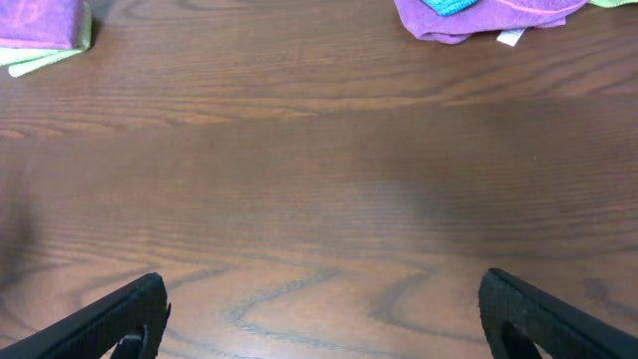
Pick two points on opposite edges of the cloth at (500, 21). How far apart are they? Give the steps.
True size ≈ 17.7 cm
Edges: (403, 21), (565, 21)
Size in the image = 565 − 403 = 162 px
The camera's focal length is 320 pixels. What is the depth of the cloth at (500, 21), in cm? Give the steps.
Depth = focal length × true size ÷ size in the image = 320 × 17.7 ÷ 162 = 35.0 cm
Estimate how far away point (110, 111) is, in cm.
46.4
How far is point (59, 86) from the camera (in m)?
0.513
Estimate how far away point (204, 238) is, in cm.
35.0
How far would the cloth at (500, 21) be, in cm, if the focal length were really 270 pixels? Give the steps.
Depth = focal length × true size ÷ size in the image = 270 × 17.7 ÷ 162 = 29.5 cm
